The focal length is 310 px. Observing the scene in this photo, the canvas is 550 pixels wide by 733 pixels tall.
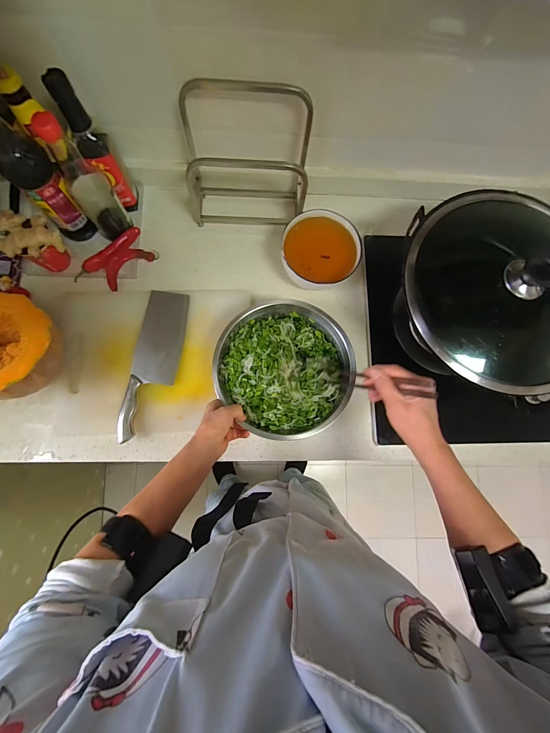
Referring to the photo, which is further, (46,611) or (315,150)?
(315,150)

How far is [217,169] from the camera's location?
0.653 meters

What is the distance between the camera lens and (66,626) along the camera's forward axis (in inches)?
9.79

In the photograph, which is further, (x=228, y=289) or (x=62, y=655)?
(x=228, y=289)

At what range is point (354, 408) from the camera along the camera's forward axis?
2.031 feet

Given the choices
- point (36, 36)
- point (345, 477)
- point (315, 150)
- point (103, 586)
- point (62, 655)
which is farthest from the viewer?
point (345, 477)

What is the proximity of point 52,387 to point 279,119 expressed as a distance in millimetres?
655

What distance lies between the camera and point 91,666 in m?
0.193

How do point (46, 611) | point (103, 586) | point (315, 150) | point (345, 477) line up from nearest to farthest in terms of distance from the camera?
1. point (46, 611)
2. point (103, 586)
3. point (315, 150)
4. point (345, 477)

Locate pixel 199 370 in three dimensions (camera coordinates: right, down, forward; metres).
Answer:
(-0.149, 0.007, 0.612)

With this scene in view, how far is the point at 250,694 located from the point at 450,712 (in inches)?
4.13

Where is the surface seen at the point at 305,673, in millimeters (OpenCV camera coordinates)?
(17, 170, 172)

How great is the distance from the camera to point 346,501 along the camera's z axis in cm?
137.4

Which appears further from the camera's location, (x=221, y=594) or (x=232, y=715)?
(x=221, y=594)

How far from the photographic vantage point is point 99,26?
0.484 m

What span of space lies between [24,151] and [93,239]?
20.2cm

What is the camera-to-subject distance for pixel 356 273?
0.671 metres

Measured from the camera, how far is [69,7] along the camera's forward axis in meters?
0.453

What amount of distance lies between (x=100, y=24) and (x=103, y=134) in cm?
14.5

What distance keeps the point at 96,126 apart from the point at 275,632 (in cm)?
71.0

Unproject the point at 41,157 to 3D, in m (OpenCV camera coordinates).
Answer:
(-0.370, -0.331, 0.492)

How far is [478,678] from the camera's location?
0.667ft

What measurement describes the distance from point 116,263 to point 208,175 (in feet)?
0.887
